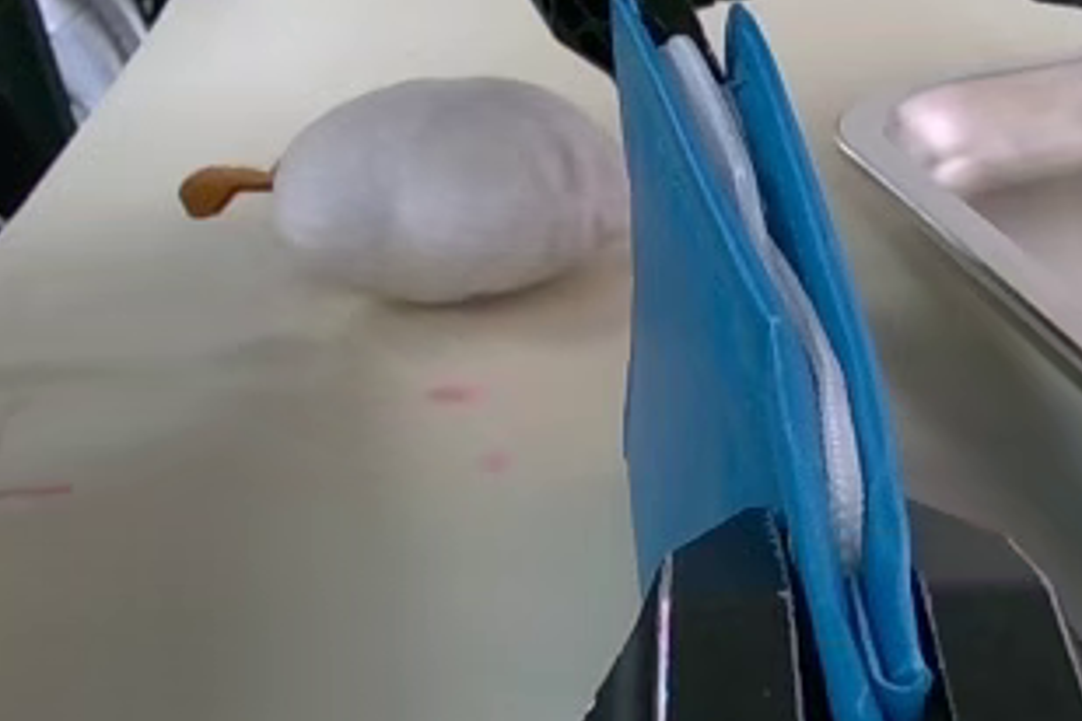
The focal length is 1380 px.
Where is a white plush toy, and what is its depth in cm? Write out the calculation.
Pixel: (432, 190)
Endpoints: (406, 82), (406, 299)
Size in the image = 299 − 82 = 217 px
Real size ≈ 4.7 cm
Depth = focal length × real size ÷ size in the image = 1380 × 4.7 ÷ 217 = 29.9 cm
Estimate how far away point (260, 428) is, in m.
0.29
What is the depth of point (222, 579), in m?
0.24
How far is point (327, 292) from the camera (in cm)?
33.9
